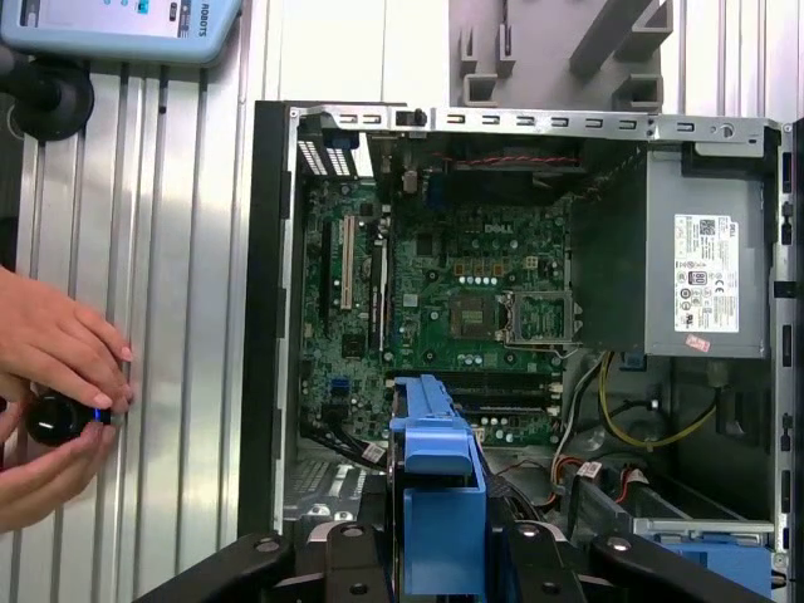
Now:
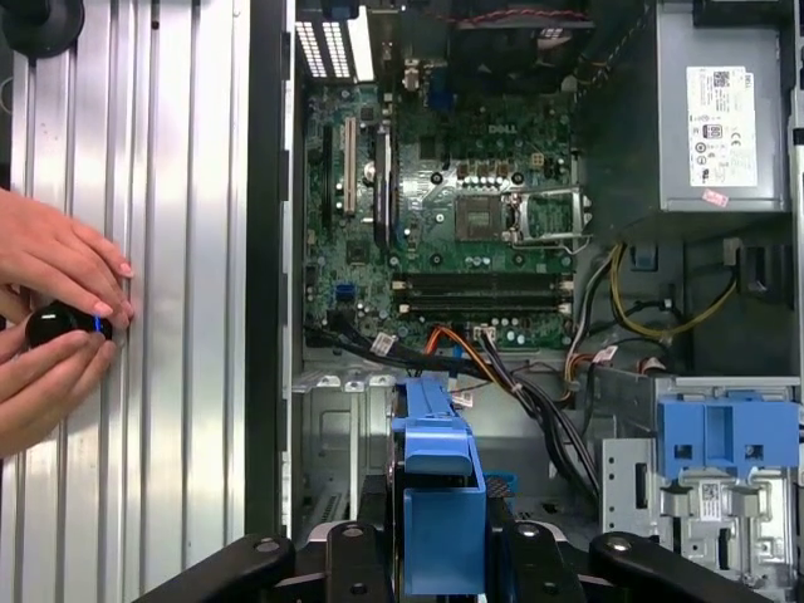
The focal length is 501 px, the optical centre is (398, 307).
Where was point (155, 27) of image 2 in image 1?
[162, 111]
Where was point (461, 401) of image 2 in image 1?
hidden
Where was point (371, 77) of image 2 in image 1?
[370, 175]
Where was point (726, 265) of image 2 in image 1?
[710, 385]
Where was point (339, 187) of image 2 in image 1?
[337, 283]
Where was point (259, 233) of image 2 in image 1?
[255, 370]
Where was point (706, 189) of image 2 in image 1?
[689, 334]
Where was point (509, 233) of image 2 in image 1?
[502, 332]
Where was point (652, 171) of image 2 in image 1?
[639, 311]
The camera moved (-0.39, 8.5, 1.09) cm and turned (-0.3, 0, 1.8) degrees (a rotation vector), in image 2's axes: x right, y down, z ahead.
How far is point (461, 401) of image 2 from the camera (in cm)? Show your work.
In image 1: hidden, so can't triangulate
Depth by eye ≈ 40.4 cm
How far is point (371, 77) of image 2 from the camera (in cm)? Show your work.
In image 1: (370, 175)
Lens distortion: small
Without the rotation = (370, 175) rotated by (0.3, 0, -1.8) degrees = (366, 173)
Disparity in y = 173 - 77 = 96 px
Pixels from centre = 173 - 307 = -134 px
Depth = (focal length × move down - pixels from centre × move ahead) / disparity = (501 × 8.5 - (-134) × 1.09) / 96 = (4258.5 - (-146.06)) / 96 = 4404.56 / 96 = 45.9 cm
